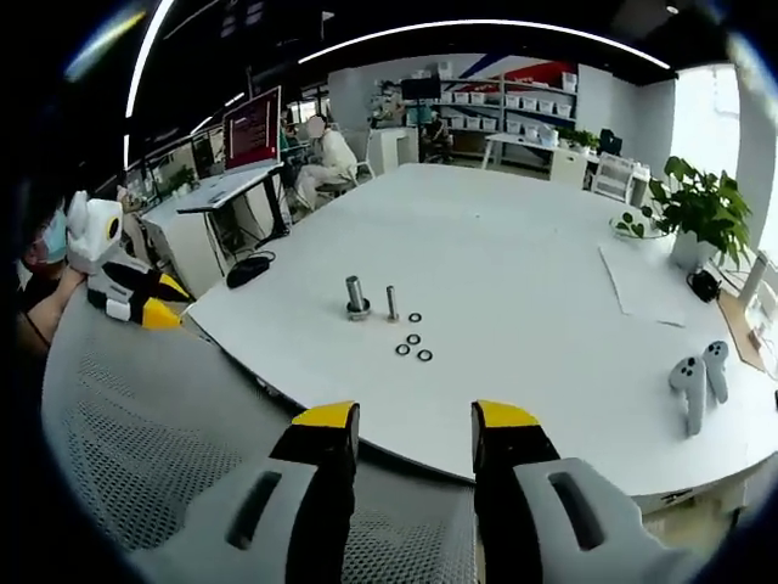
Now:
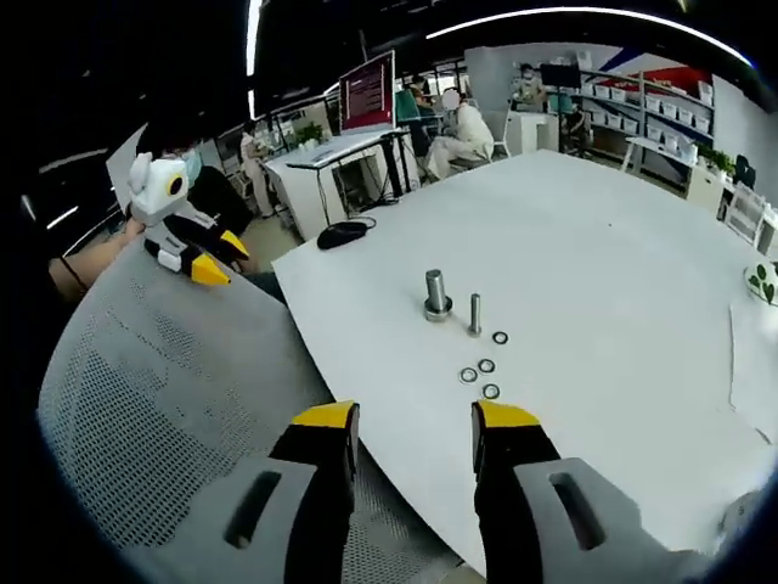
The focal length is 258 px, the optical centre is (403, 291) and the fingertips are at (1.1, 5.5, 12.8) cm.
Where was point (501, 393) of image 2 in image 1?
[433, 355]
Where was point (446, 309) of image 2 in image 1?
[366, 308]
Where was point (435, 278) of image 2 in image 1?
[354, 282]
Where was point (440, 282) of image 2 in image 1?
[358, 286]
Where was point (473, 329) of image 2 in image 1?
[392, 316]
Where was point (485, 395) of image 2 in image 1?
[421, 359]
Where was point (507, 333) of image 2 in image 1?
[420, 313]
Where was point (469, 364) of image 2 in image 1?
[400, 342]
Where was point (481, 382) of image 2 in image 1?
[415, 351]
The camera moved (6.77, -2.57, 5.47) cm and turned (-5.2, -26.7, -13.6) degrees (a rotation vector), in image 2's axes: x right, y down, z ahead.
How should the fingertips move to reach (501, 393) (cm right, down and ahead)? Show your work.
In image 1: (433, 355)
Lens distortion: too large to triangulate
Depth ≈ 23.2 cm
Right of the camera ≈ 9.8 cm
Down from the camera ≈ 10.3 cm
Offset = (right, down, depth) - fingertips = (9.8, 10.3, 23.2) - (1.1, 5.5, 12.8) = (8.7, 4.8, 10.4) cm
Is that point where the fingertips would close? no
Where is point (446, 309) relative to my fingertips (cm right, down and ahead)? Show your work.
In image 1: (366, 308)
Lens distortion: small
With the camera's turn undone = (366, 308) rotated by (5.2, 26.7, 13.6) degrees = (488, 290)
Disparity in x = 488 - 446 = 42 px
Pixels from centre = 488 - 403 = 85 px
Depth = (focal length * move right - pixels from centre * move ahead) / disparity = (258 * 6.77 - 85 * 5.47) / 42 = (1746.66 - 464.95) / 42 = 1281.71 / 42 = 30.5 cm
Right of the camera = (x - centre x) * depth / focal length = (446 - 403) * 30.5 / 258 = 5.1 cm
Down from the camera = (y - centre y) * depth / focal length = (309 - 291) * 30.5 / 258 = 2.1 cm
Offset = (right, down, depth) - fingertips = (5.1, 2.1, 30.5) - (1.1, 5.5, 12.8) = (4.0, -3.4, 17.7) cm
Is that point where the fingertips would close? no
